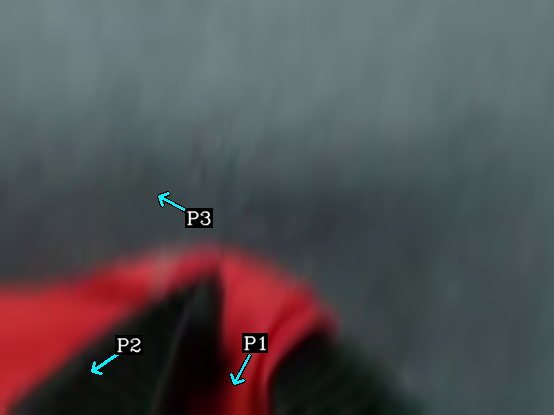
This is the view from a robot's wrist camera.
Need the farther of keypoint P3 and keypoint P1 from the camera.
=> keypoint P3
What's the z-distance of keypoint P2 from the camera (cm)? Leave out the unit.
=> 10.3
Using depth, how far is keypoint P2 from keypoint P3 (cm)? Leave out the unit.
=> 26.8
